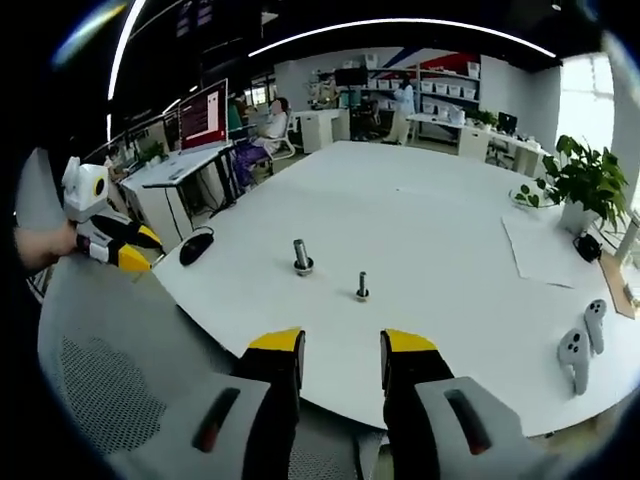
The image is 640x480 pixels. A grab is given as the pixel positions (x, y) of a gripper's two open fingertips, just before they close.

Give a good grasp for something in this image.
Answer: [[292, 260], [311, 253]]

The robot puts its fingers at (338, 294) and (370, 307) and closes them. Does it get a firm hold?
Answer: No

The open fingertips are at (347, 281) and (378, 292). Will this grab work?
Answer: Yes

